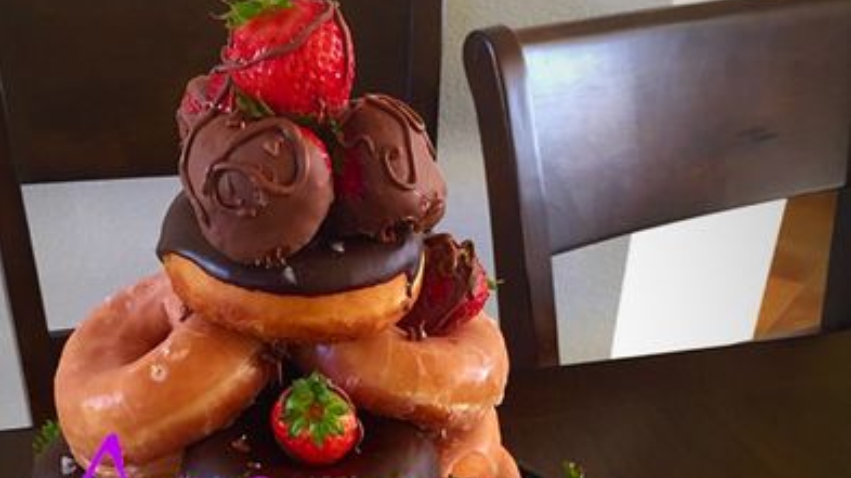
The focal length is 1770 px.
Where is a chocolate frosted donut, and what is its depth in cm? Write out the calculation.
Pixel: (293, 282)
Edge pixels: (165, 269), (416, 293)
Size in pixels = sqrt((416 - 165)^2 + (293 - 269)^2) = 252 px
Real size: about 8.7 cm
Depth = focal length * real size / size in pixels = 1770 * 8.7 / 252 = 61.1 cm
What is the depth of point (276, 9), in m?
0.601
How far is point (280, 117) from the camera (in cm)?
59.7
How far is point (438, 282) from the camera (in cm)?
66.7
